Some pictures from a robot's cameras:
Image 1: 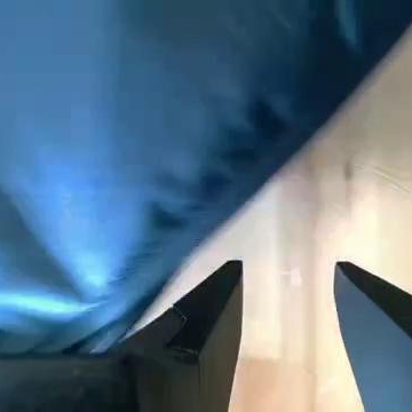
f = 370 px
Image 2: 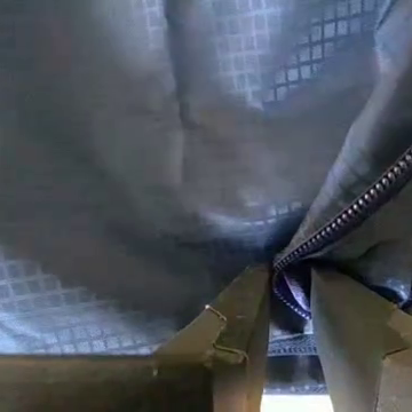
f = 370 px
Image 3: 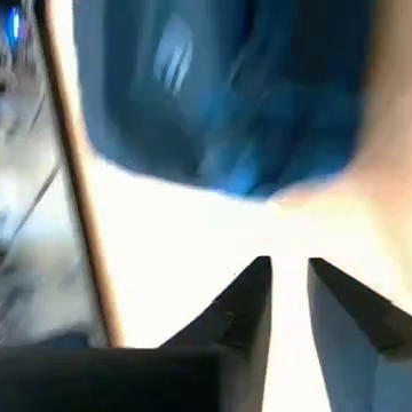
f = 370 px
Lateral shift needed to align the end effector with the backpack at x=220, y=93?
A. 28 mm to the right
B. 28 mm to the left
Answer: B
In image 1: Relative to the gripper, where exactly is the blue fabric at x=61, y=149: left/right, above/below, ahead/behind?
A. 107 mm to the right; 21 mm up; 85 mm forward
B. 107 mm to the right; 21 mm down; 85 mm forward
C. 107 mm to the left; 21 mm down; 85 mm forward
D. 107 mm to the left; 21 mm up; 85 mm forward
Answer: D
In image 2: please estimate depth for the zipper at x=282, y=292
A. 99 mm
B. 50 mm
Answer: A
